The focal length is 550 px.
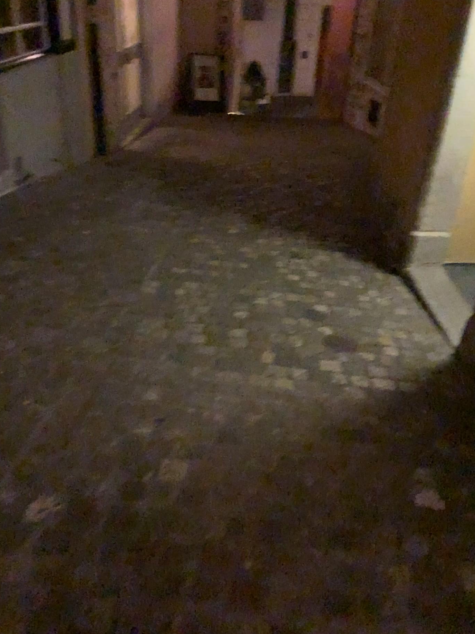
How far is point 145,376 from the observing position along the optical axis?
2274 mm

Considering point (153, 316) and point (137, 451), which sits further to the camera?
point (153, 316)

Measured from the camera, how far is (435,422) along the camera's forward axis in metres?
2.10

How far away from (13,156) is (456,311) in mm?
3593

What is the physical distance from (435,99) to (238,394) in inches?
82.2

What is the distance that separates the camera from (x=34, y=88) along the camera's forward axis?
4466mm

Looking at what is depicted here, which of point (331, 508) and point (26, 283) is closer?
point (331, 508)

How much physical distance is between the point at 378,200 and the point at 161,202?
1845 mm

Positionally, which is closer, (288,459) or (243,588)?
(243,588)

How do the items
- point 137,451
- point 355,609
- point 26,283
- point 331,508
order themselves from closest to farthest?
point 355,609 < point 331,508 < point 137,451 < point 26,283

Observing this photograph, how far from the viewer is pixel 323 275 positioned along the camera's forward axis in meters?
3.54

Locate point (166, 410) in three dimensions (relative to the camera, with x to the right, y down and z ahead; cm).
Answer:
(-27, 35, 208)

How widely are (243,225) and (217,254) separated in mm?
723

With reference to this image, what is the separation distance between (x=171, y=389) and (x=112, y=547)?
0.78 m

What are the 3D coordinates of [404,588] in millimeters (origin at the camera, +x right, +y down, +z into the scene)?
(429, 698, 1433)

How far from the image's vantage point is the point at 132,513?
1.59 metres

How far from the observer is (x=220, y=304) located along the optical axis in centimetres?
299

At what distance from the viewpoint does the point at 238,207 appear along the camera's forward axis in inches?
188

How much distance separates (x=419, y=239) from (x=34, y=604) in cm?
286

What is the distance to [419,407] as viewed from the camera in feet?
7.44

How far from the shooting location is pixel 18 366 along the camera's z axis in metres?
2.24

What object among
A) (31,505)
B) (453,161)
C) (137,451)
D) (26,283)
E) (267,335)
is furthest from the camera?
(453,161)

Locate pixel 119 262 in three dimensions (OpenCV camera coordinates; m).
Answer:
(-0.72, -0.34, 3.36)
